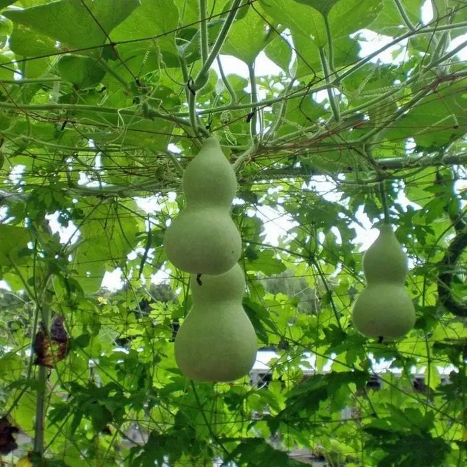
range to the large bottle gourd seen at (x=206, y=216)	164 centimeters
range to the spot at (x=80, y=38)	175 centimeters
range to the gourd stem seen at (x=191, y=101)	161 centimeters
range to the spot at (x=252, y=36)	194 centimeters
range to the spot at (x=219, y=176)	166 centimeters
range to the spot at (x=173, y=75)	218 centimeters
